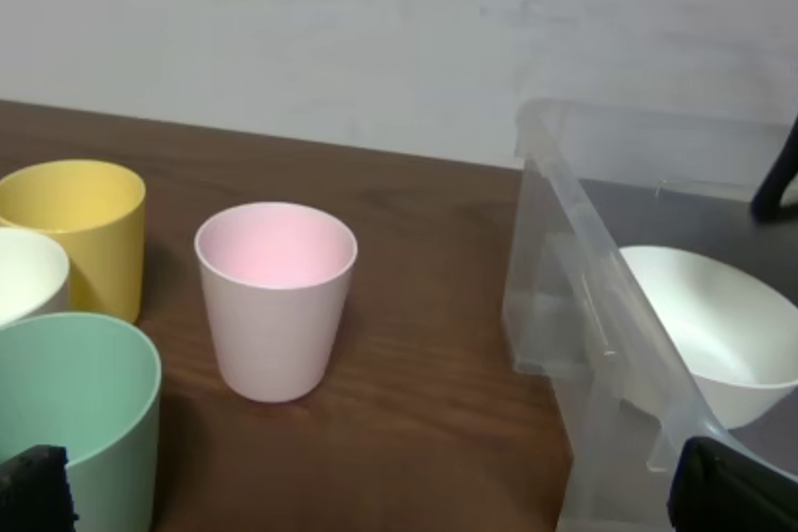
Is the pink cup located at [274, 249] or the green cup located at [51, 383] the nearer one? green cup
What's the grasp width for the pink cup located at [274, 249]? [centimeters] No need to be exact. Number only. 7
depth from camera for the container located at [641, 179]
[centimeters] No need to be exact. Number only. 38
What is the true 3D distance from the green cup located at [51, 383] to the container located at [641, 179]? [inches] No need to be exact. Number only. 13
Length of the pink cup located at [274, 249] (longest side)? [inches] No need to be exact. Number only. 4
